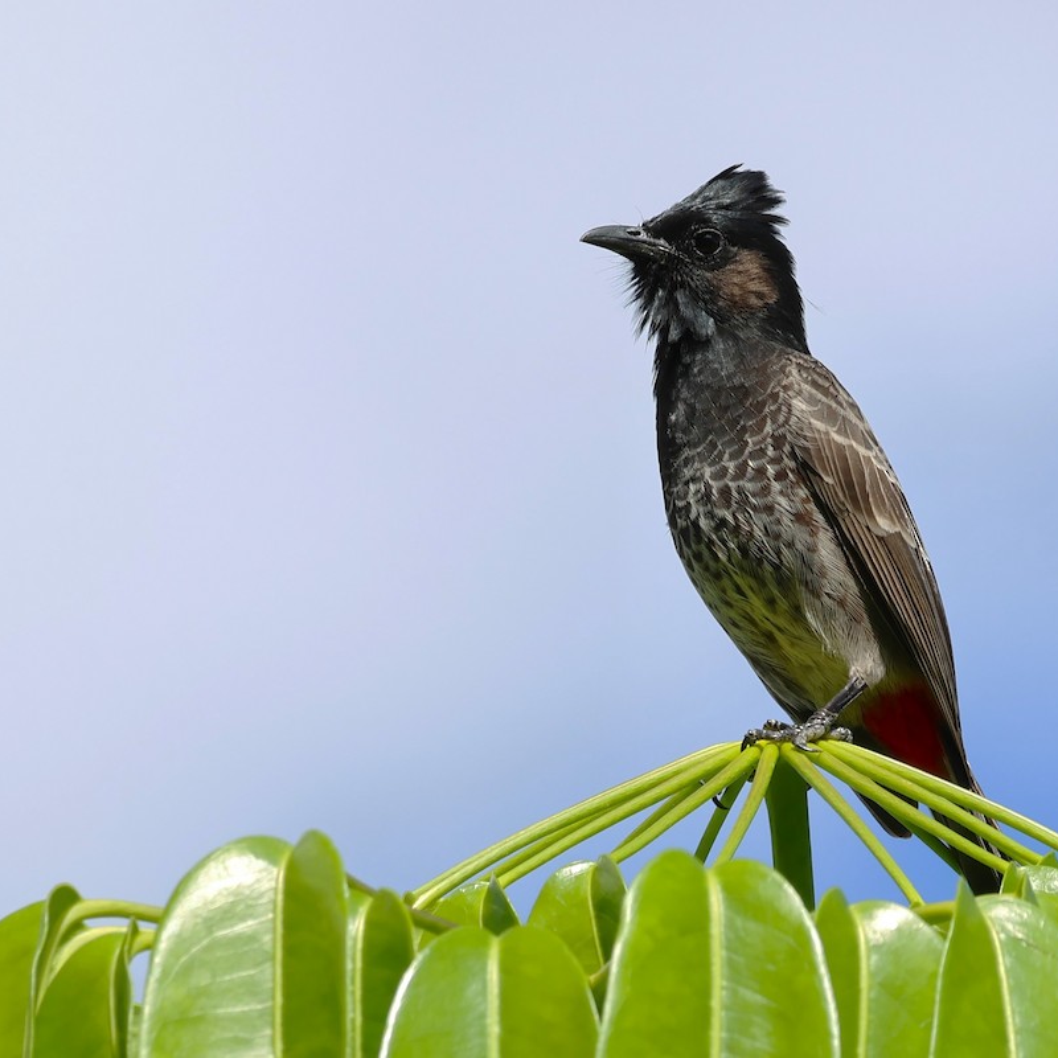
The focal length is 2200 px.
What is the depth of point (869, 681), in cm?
44.7
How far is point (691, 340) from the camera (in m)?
0.487
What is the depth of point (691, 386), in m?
0.479
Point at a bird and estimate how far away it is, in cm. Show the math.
Pixel: (791, 495)
Edges: (677, 204), (975, 889)
Size in the image = √((975 - 677)² + (889 - 204)²) = 747 px
Actual size ≈ 15.8 cm
Depth = focal length × actual size / size in the image = 2200 × 15.8 / 747 = 46.5 cm
